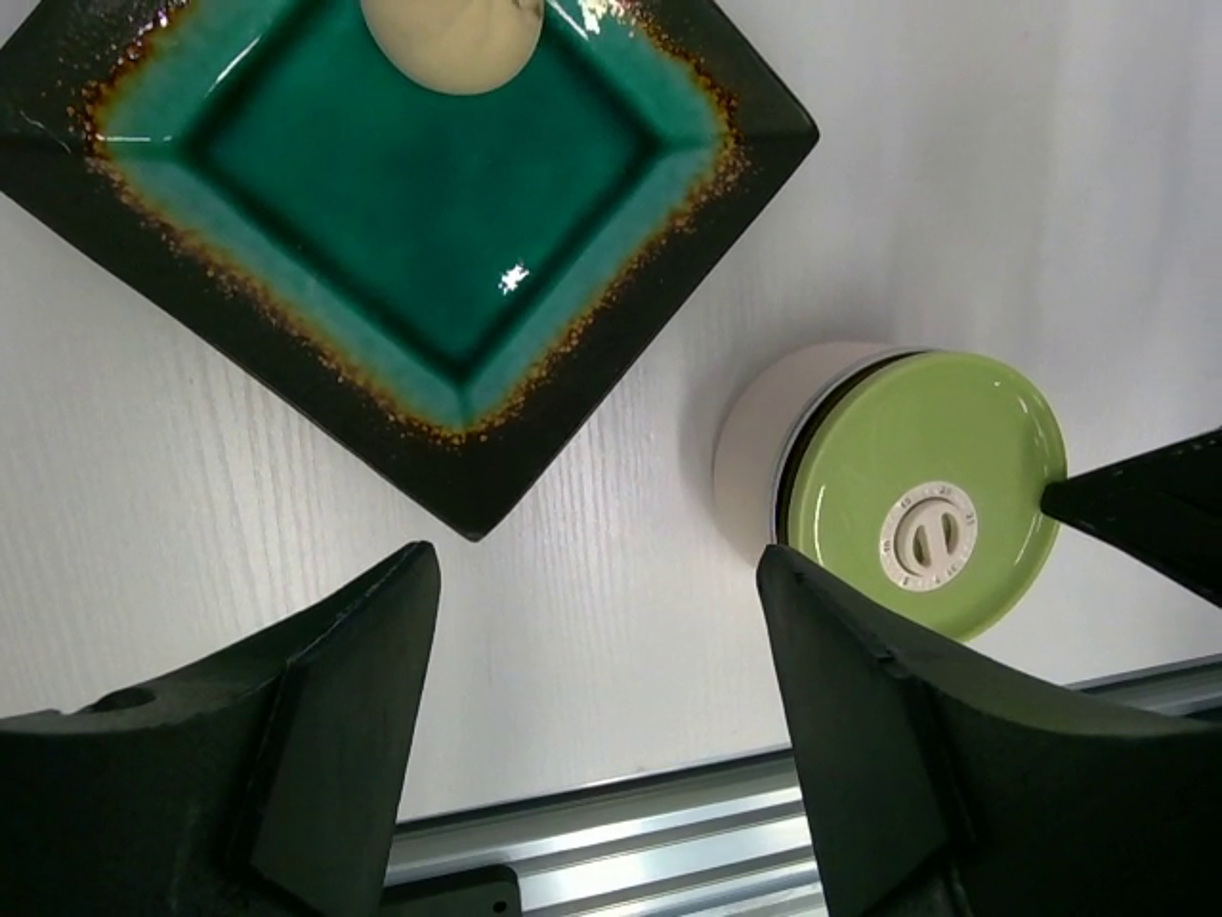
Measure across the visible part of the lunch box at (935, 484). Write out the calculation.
True span ≈ 13.6 cm
Edge pixels: (732, 409), (1056, 529)
Span in pixels = √((1056 - 732)² + (529 - 409)²) = 346 px
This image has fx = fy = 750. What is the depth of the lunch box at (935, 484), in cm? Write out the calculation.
Depth = focal length · true span / span in pixels = 750 · 13.6 / 346 = 29.5 cm
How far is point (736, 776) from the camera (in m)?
0.37
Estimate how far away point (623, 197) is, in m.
0.28
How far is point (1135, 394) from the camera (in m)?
0.38
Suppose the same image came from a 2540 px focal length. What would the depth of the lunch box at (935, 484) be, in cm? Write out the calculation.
Depth = focal length · true span / span in pixels = 2540 · 13.6 / 346 = 99.8 cm
